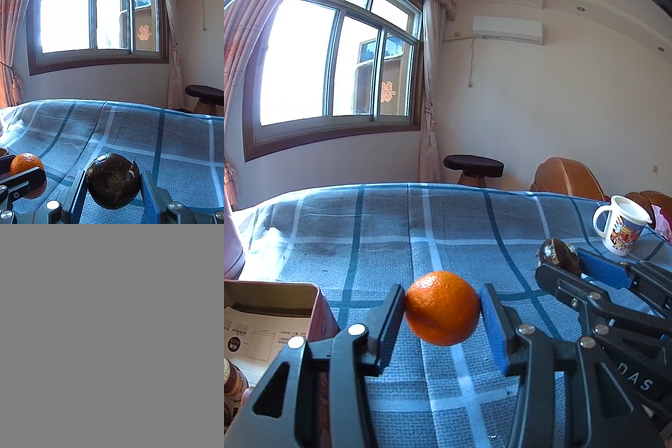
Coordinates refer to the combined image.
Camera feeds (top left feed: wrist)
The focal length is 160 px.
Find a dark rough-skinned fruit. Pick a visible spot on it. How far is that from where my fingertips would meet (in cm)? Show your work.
Where the fingertips would meet: pixel (114, 177), depth ~ 12.9 cm
Dark rough-skinned fruit: pixel (113, 184), depth ~ 10.6 cm
Ahead = object depth - fingertip depth = 10.6 - 12.9 = -2.3 cm
Right of the fingertips ~ 0.0 cm
Down from the fingertips ~ -0.1 cm
Distance = sqrt(ahead**2 + right**2 + down**2) = sqrt((-2.3)**2 + 0.0**2 + (-0.1)**2) = 2.3 cm
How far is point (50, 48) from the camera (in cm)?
108.0
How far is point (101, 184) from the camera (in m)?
0.11
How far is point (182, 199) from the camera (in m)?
0.19
